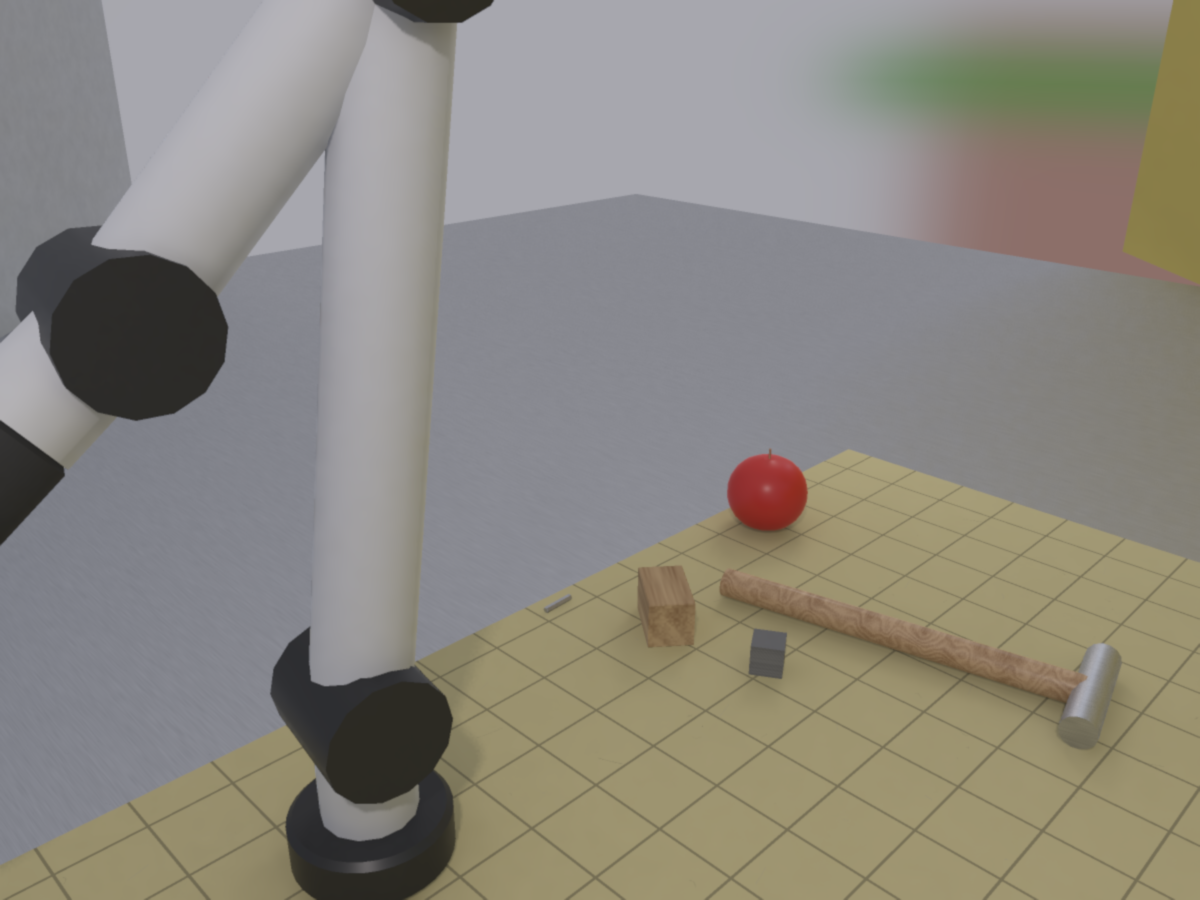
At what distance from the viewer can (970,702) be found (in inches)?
31.29

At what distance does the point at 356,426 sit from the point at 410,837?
256 millimetres

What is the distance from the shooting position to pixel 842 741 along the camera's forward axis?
0.751 meters

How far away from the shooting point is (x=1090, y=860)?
647 millimetres

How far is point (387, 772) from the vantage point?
58.4 cm

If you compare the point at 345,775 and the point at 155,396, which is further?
the point at 345,775

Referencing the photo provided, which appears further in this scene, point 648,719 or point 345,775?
point 648,719

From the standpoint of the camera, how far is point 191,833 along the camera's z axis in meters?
0.664

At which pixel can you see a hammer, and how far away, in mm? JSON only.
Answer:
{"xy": [952, 652], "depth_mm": 823}

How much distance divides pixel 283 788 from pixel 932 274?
4783 millimetres

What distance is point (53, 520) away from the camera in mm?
2552

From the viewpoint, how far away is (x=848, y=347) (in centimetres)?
390.7

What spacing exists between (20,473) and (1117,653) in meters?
0.764

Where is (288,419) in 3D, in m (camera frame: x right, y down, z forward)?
(-0.951, -0.093, 3.187)

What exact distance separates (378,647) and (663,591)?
343mm

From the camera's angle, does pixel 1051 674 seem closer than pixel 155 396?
No

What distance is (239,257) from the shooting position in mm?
497

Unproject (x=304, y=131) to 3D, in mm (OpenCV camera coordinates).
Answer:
(-134, -145, 475)
